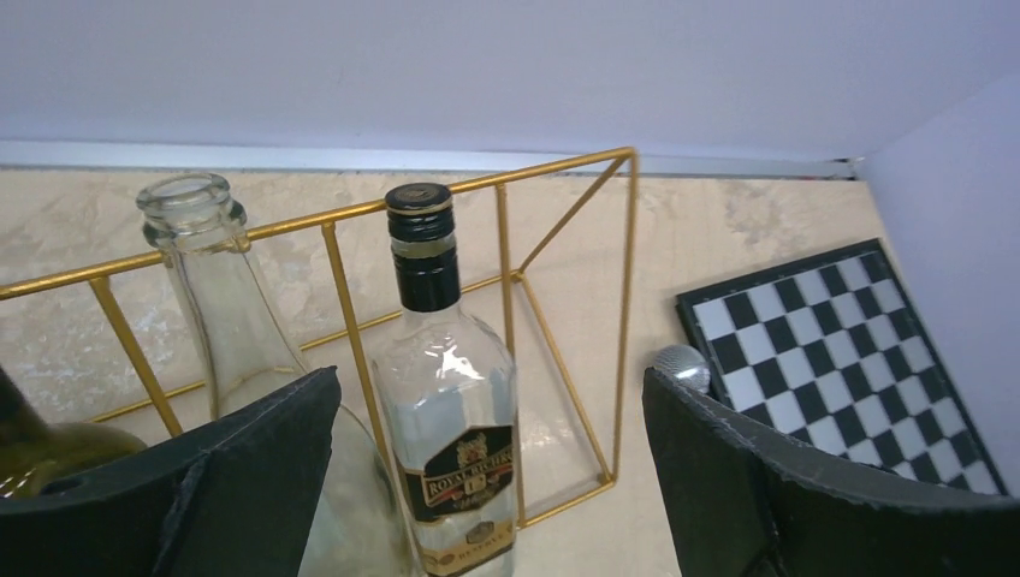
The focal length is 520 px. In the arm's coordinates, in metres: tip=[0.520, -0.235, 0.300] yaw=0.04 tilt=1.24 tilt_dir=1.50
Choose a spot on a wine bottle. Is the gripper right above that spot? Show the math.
Wine bottle: pixel (47, 451)
Where the gripper would land: (428, 425)
Gap right in the image ≈ -0.141 m
Gap up in the image ≈ -0.016 m
Image right, in the arm's axes = (cos(yaw), sin(yaw)) = (cos(0.04), sin(0.04)) = (0.999, 0.040)
Image up, in the arm's axes = (-sin(yaw), cos(yaw)) = (-0.040, 0.999)
Move = gap right × image right + gap up × image up = -0.141 × (0.999, 0.040) + (-0.016) × (-0.040, 0.999) = (-0.140, -0.022) m
Goal = tip + move = (0.520, -0.235) + (-0.140, -0.022) = (0.380, -0.257) m
Length of the move = √((-0.140)² + (-0.022)²) = 0.142 m
Lined up (within 0.02 m)? 0.142 ≥ 0.02, so no
